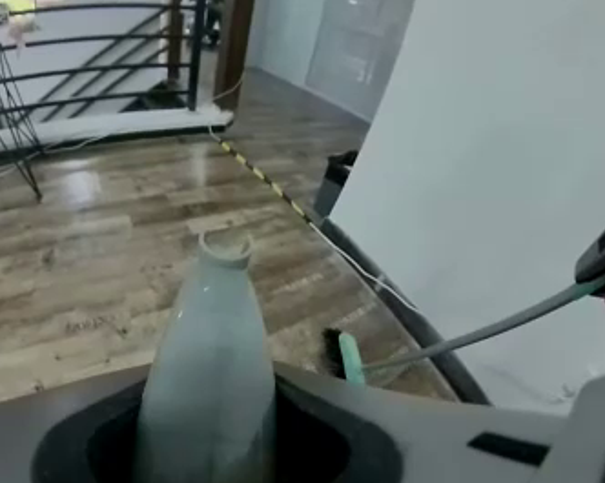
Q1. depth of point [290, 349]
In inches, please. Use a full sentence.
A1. Measured from the camera, point [290, 349] is 32.9 in away.

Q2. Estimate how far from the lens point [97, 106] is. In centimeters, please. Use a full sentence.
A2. The estimated depth of point [97, 106] from the camera is 205.2 cm.

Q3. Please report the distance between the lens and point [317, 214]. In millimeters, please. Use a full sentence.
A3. From the viewpoint of this photo, point [317, 214] is 1388 mm away.

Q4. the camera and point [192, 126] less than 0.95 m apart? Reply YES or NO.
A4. NO

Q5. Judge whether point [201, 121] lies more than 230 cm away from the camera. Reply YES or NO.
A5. NO

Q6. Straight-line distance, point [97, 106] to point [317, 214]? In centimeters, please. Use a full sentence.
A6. The segment joining point [97, 106] and point [317, 214] has a length of 250.4 cm.

